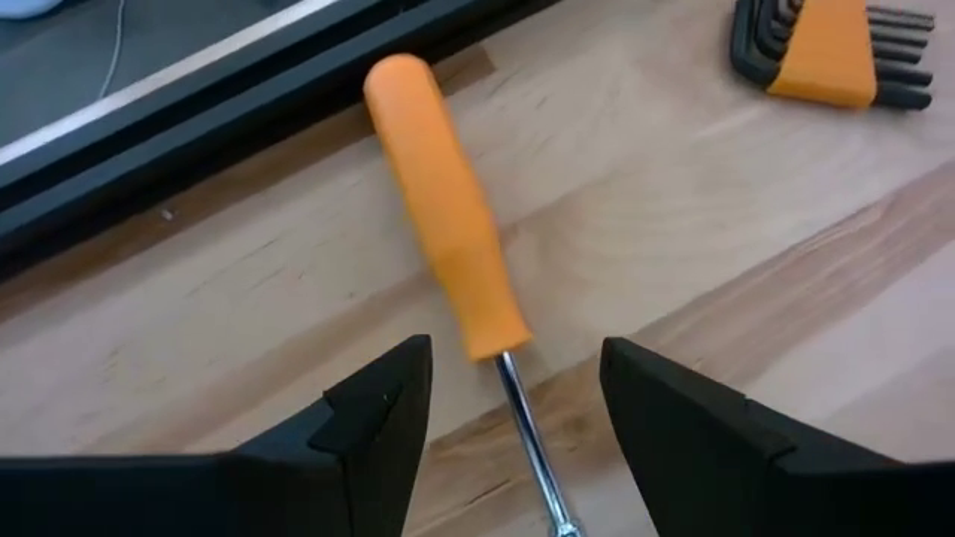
Find the left/right offset of the orange-handled screwdriver seen at column 445, row 224 relative to the tips of the gripper. (Unit: centimetres) Count right as positive. -2.0
Distance from the jaw tips to the orange-handled screwdriver seen at column 445, row 224 along the approach axis in centimetres? 2.9
